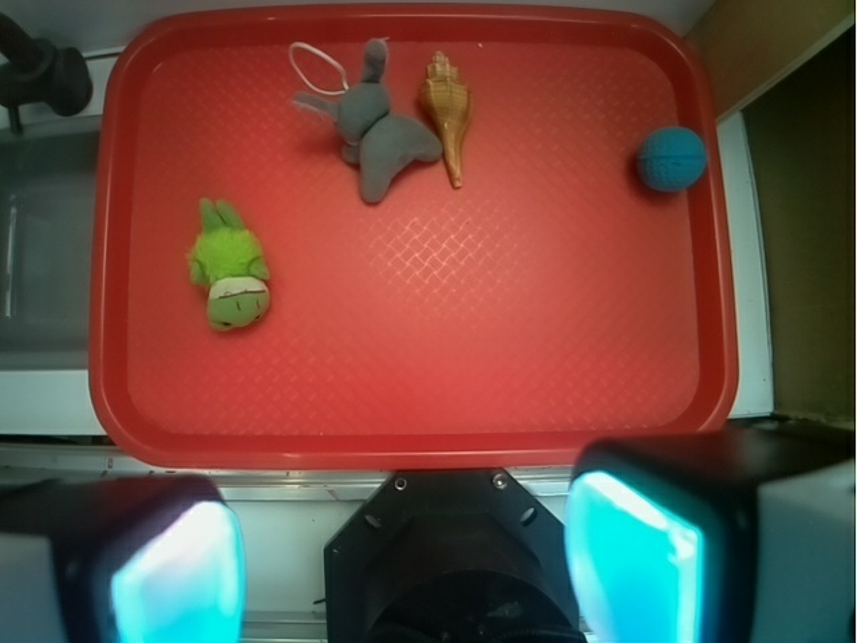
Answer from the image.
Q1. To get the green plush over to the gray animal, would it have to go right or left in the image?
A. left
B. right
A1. B

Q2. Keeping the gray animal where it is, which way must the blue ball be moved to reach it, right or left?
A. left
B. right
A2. A

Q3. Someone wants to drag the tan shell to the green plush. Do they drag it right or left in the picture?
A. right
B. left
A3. B

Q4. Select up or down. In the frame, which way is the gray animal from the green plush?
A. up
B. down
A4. A

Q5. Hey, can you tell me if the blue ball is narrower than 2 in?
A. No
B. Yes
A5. B

